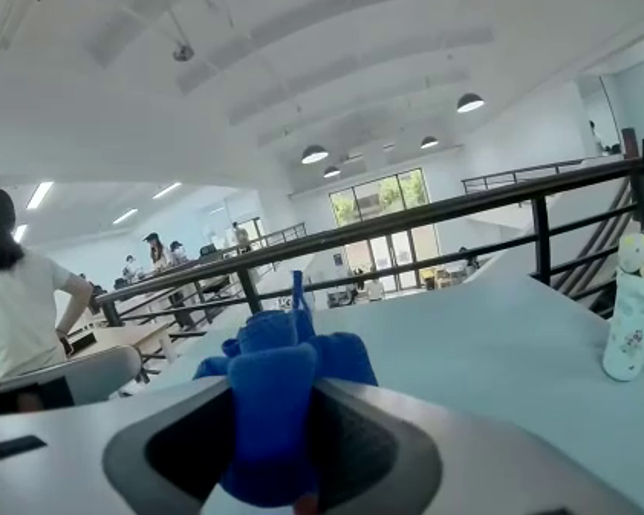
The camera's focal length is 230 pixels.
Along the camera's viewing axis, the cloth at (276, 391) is 3.4 in out.
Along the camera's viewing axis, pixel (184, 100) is 115.9 in out.
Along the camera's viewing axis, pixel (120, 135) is 68.8 in out.
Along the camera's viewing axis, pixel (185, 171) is 112.9 in out.
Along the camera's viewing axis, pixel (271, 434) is 3.2 in out.
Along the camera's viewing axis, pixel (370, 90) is 177.6 in out.
